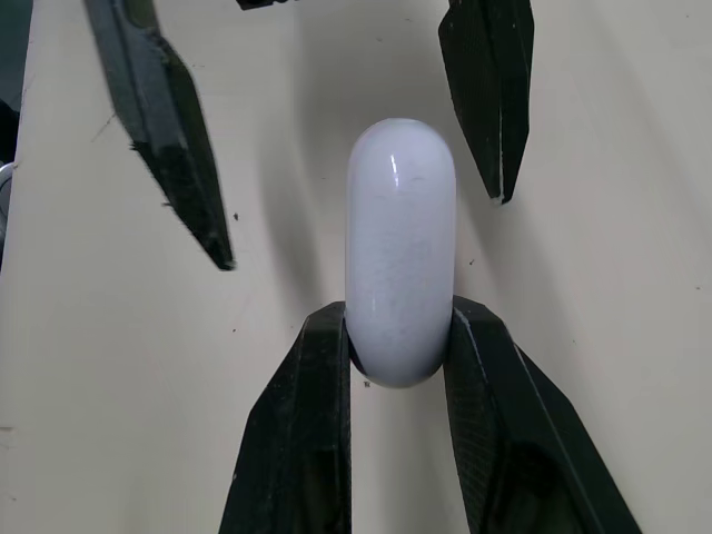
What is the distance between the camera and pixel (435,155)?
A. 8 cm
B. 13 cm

A

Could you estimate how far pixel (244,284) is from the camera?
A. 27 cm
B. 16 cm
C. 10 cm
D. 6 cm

B

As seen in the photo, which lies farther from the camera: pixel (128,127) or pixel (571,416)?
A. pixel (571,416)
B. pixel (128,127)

B

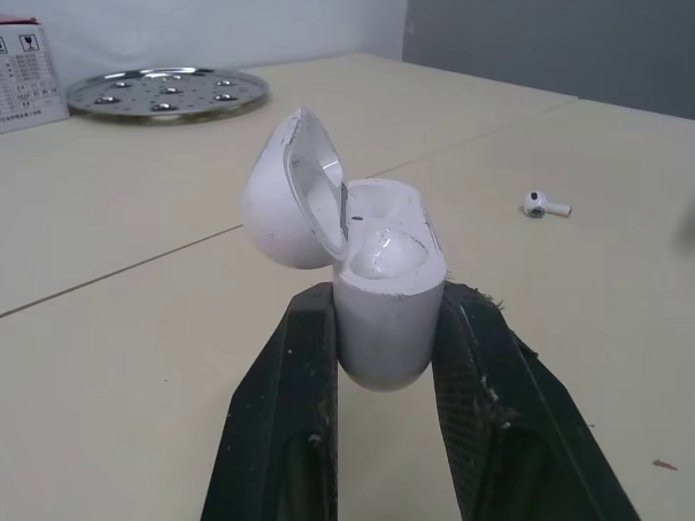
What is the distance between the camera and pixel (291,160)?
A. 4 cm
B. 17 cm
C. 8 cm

C

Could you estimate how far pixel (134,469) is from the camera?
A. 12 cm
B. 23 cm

A

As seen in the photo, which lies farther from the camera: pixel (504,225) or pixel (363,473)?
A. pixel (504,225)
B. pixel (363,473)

A

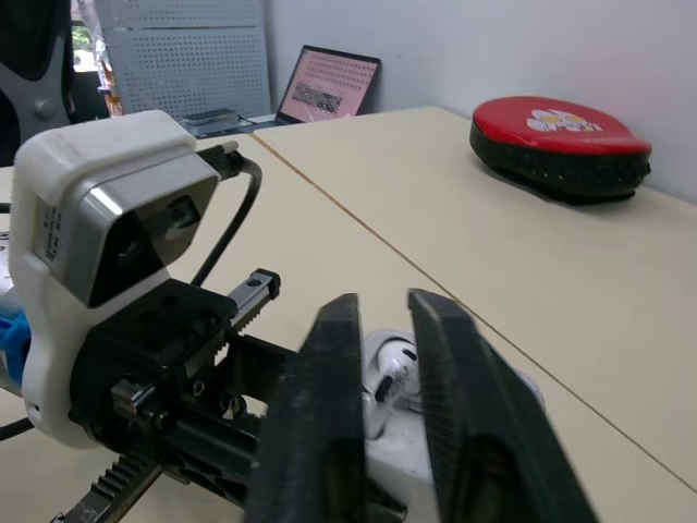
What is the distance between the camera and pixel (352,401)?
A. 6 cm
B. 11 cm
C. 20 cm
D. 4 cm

A

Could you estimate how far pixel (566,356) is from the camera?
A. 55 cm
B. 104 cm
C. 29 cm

C

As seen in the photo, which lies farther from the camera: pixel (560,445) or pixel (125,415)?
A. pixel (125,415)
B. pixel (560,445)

A

